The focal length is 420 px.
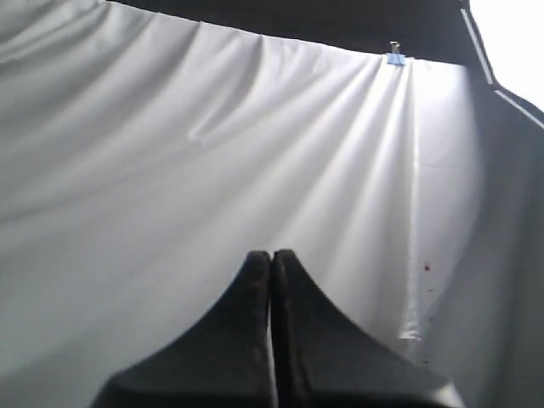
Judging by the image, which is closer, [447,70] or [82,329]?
[82,329]

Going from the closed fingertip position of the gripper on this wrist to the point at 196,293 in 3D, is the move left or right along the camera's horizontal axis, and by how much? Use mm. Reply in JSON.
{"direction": "left", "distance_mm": 157}

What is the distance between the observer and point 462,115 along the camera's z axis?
3.739 ft

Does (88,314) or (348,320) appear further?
(88,314)

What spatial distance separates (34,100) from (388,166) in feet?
2.71

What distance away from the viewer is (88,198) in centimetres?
83.0

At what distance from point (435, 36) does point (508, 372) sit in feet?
3.53

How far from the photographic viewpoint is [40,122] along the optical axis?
0.82 metres

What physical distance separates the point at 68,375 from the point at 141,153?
44.5cm

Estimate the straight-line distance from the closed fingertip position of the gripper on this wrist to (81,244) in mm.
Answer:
792

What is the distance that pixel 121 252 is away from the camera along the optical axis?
840 mm

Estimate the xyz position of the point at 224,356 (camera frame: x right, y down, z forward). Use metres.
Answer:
(-0.007, 0.027, 0.065)

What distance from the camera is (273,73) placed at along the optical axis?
3.209 feet

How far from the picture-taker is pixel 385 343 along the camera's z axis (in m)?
1.04

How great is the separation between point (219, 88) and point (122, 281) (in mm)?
463

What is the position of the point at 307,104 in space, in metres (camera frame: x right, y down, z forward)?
(0.089, -0.196, 1.014)

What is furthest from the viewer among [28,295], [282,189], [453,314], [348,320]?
[453,314]

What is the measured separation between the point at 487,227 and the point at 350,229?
41.7 cm

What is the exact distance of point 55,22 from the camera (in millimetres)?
837

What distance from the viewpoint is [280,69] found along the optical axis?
0.99 m

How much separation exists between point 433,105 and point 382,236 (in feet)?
1.24

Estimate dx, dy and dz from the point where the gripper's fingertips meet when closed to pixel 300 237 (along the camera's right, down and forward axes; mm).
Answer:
(69, 93, 869)

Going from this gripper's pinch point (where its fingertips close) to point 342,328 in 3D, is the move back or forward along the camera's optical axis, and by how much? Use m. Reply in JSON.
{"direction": "back", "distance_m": 0.043}

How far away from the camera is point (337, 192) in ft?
3.40

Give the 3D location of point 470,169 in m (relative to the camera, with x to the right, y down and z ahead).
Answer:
(0.546, -0.042, 1.152)

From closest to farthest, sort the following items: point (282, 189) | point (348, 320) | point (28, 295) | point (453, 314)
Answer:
point (348, 320)
point (28, 295)
point (282, 189)
point (453, 314)

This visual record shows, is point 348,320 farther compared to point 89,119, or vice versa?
point 89,119
